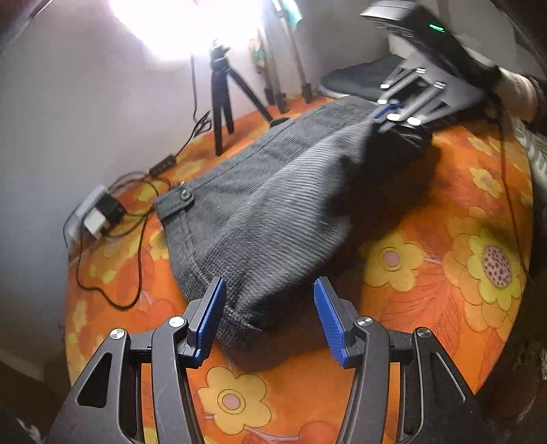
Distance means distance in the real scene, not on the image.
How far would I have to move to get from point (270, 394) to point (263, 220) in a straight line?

About 14.1 cm

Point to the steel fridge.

No steel fridge visible

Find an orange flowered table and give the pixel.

(444, 239)

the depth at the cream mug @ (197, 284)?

Not visible

